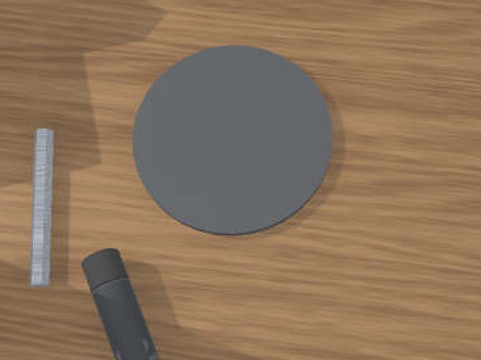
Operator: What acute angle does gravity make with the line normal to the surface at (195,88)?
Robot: around 0°
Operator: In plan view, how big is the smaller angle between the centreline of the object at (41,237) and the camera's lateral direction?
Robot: around 87°
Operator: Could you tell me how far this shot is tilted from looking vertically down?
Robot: around 17°
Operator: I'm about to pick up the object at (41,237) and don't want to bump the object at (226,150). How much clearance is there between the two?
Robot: around 3.5 cm
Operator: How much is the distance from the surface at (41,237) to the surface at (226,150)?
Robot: around 8.7 cm
